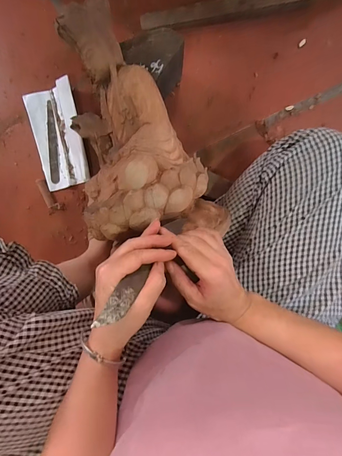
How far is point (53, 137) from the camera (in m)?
0.619
